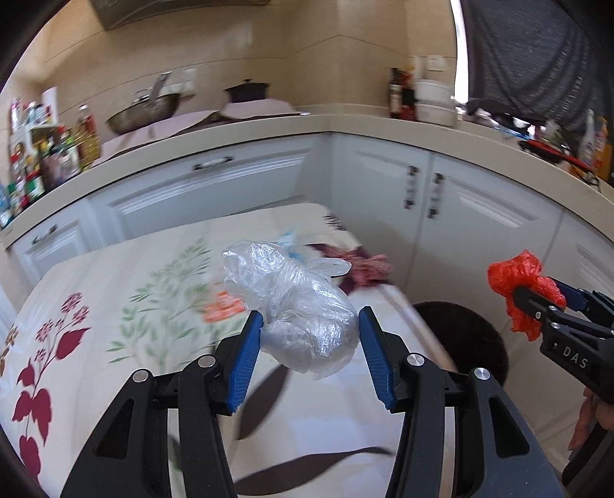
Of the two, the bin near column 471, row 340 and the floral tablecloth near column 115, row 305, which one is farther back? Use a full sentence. Of the two, the bin near column 471, row 340 and the floral tablecloth near column 115, row 305, the farther is the bin.
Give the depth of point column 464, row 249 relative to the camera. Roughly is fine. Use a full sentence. From the viewpoint of this photo, point column 464, row 249 is 49 centimeters away.
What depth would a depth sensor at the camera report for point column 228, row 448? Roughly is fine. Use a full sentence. The camera's distance to point column 228, row 448 comes out to 13 centimeters.
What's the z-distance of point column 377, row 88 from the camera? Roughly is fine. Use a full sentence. Looking through the camera, point column 377, row 88 is about 80 centimeters away.
